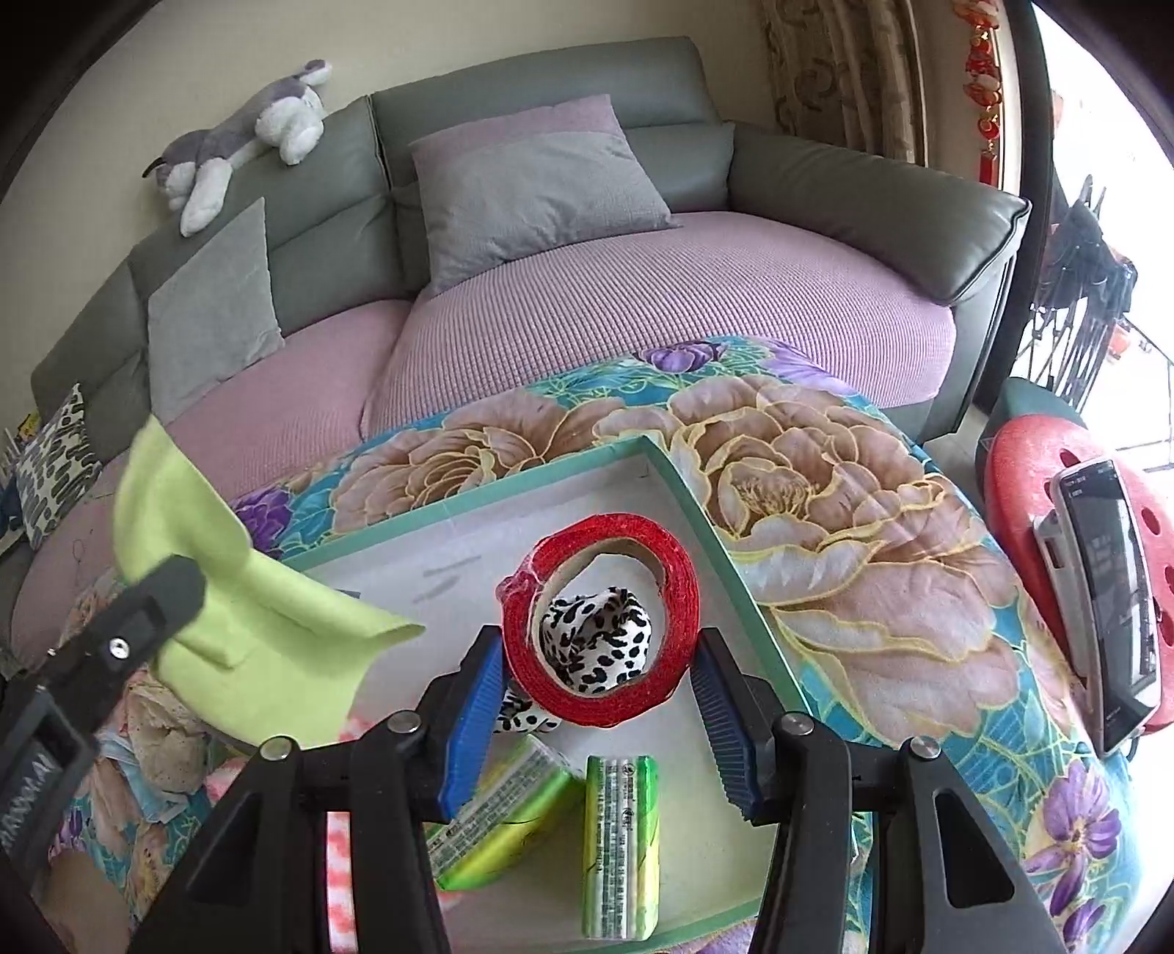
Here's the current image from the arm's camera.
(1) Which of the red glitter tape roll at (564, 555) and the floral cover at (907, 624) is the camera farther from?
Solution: floral cover
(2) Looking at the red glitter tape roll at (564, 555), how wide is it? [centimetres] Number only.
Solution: 5
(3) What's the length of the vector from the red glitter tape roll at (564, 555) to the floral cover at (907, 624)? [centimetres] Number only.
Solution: 16
